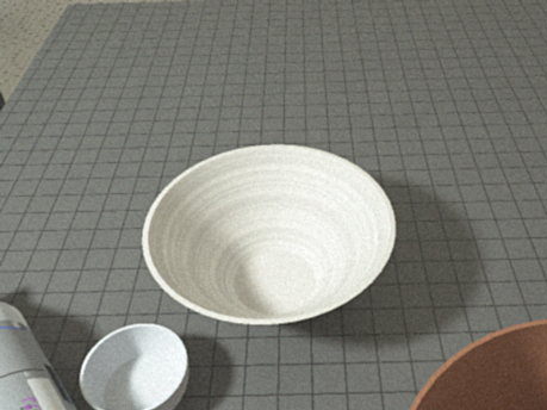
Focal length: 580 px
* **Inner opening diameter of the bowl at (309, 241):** 189 mm
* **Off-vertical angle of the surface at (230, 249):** 40°
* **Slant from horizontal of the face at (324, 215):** 51°
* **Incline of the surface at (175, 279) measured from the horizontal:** 53°
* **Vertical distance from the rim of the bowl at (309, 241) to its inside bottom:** 74 mm
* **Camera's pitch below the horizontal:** 43°
